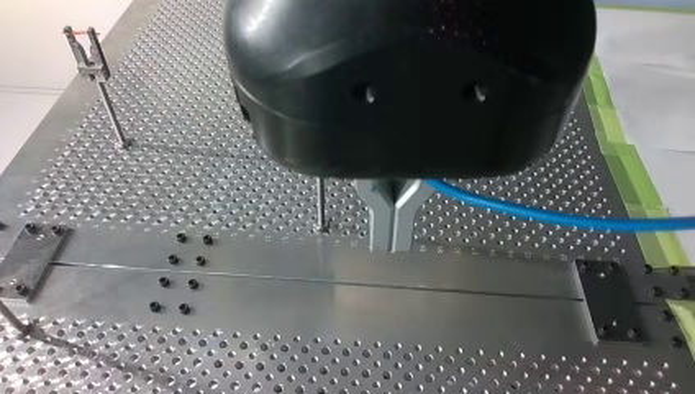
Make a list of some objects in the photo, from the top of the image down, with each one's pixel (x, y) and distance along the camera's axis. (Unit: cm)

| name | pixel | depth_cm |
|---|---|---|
| thin metal rod | [118, 132] | 66.1 |
| thin metal rod | [320, 183] | 54.5 |
| black metal clamp block | [610, 304] | 53.1 |
| thin metal rod | [5, 312] | 46.3 |

